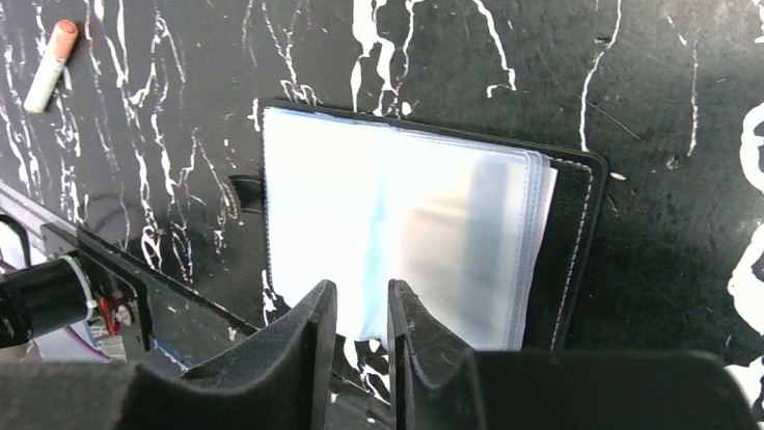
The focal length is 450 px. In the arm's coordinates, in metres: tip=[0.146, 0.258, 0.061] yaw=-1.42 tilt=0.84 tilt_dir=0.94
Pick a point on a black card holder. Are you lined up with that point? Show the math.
Black card holder: pixel (581, 166)
Going straight down, the gripper lands at: (422, 256)
Error right in the image ≈ 0.053 m
Error up in the image ≈ 0.040 m
Image right, in the arm's axes = (cos(yaw), sin(yaw)) = (cos(-1.42), sin(-1.42)) = (0.150, -0.989)
Image up, in the arm's axes = (-sin(yaw), cos(yaw)) = (0.989, 0.150)
Move = error right * image right + error up * image up = 0.053 * (0.150, -0.989) + 0.040 * (0.989, 0.150) = (0.048, -0.046) m
Target = tip + move = (0.146, 0.258) + (0.048, -0.046) = (0.194, 0.212) m
Distance to move = sqrt(0.048^2 + (-0.046)^2) = 0.066 m
Lined up (within 0.02 m)? 0.066 >= 0.02, so no
